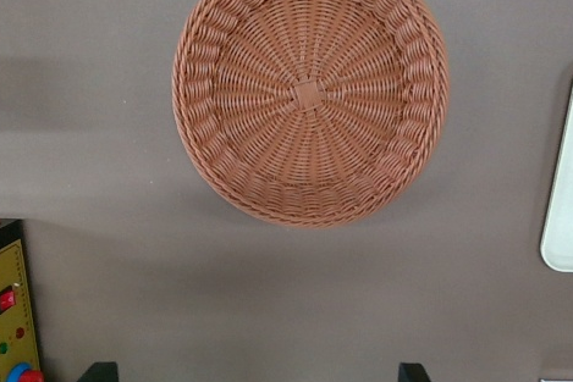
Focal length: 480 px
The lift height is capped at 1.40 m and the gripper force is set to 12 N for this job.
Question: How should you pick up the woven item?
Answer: Grip it gently by its rim so the weave isn't crushed.

Question: Could you tell me the side and height adjustment to line the gripper up with the basket at (309, 99)? A rough figure will do. Say it as you would aloud.
Answer: three centimetres right, twelve centimetres up

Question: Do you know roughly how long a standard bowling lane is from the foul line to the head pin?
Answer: It is about 18.3 metres, or 60 feet.

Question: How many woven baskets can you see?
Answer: Just one.

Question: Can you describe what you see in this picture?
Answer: A round, reddish-brown woven basket sits on a plain grey surface, with part of a yellow and black panel with coloured controls at the left edge, part of a pale object with a rounded corner at the right edge, and two dark gripper tips at the bottom.

Question: would 20 centimetres of forward travel leave the gripper short of the basket at (309, 99)
True or false?
Answer: true

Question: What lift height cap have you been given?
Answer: The lift height is capped at 1.40 m.

